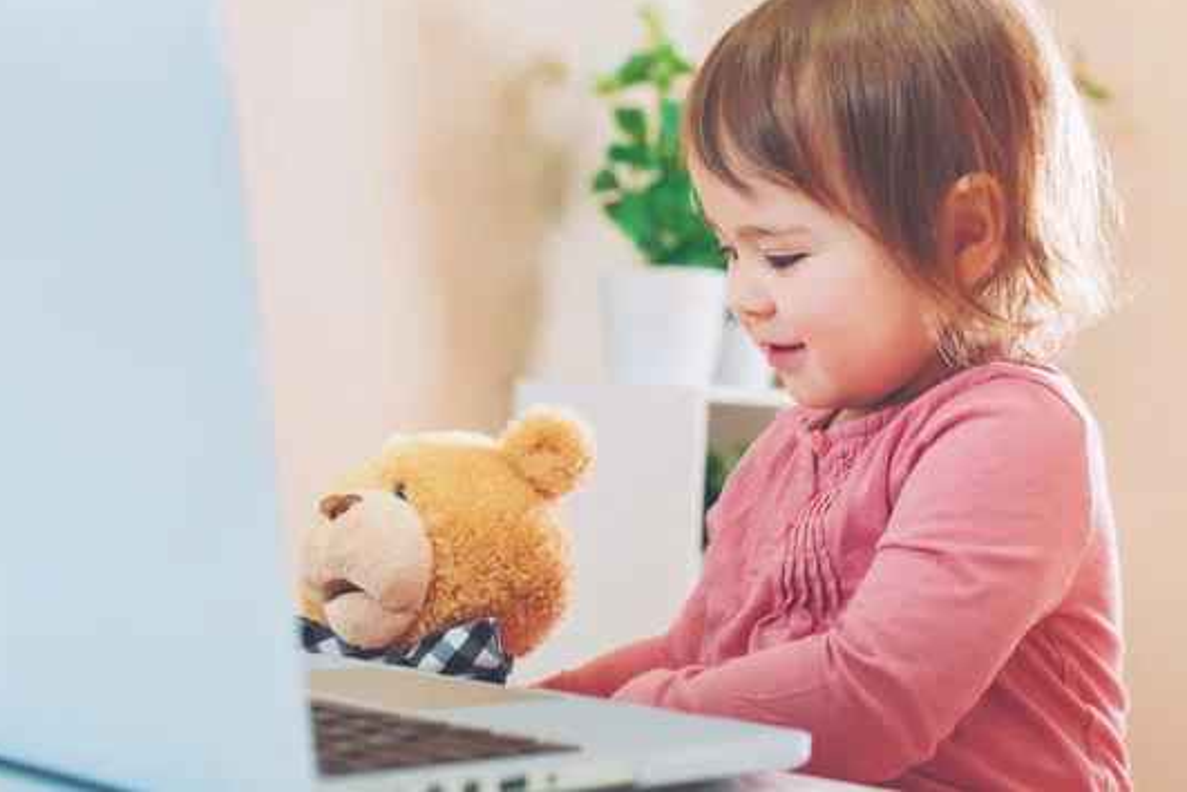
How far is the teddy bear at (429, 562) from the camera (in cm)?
99.8
